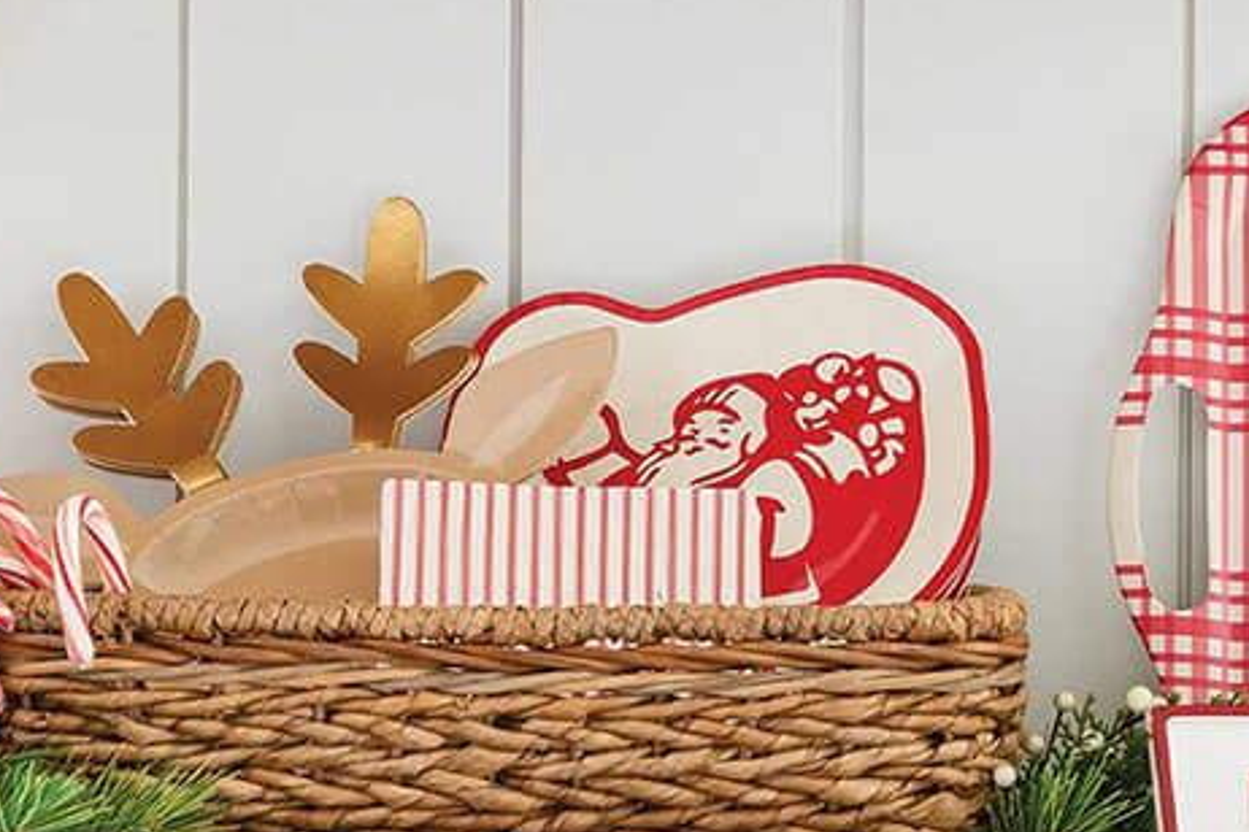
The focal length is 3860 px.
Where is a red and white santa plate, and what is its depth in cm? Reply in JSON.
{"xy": [766, 420], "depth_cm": 121.6}
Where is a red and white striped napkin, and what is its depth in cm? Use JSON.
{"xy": [566, 547], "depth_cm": 111.1}
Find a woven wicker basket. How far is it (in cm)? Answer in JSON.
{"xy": [544, 744], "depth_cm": 109.4}
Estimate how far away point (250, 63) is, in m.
1.247
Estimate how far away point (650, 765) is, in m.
1.095
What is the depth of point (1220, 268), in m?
1.231
